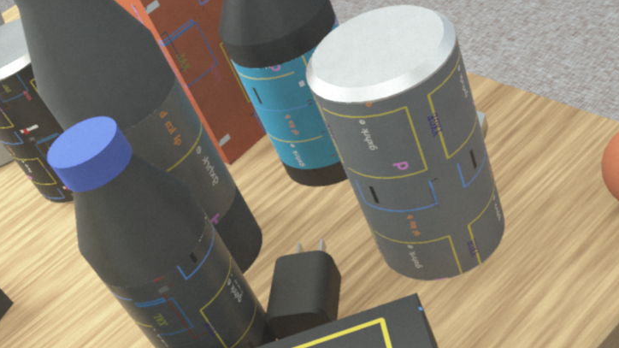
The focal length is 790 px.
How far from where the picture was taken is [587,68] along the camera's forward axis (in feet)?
5.74

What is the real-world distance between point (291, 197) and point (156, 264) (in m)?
0.16

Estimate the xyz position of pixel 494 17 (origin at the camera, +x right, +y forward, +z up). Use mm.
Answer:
(473, 2021, 400)

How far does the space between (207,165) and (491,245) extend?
0.482 ft

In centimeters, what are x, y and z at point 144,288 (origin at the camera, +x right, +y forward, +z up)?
(-6.9, 33.1, -4.8)

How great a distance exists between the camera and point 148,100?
1.204ft

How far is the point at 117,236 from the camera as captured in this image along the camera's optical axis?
1.045 feet

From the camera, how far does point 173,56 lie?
1.526ft

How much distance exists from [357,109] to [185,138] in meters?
0.11

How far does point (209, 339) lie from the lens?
0.36 meters

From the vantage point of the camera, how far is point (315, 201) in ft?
1.52

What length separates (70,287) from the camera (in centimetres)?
48.3

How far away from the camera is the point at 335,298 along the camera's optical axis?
1.275ft

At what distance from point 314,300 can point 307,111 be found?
114mm

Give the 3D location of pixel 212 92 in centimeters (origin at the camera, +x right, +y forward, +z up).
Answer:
(-6.0, 49.1, 5.0)

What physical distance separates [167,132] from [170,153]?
11 millimetres

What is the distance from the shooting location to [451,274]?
0.38 meters
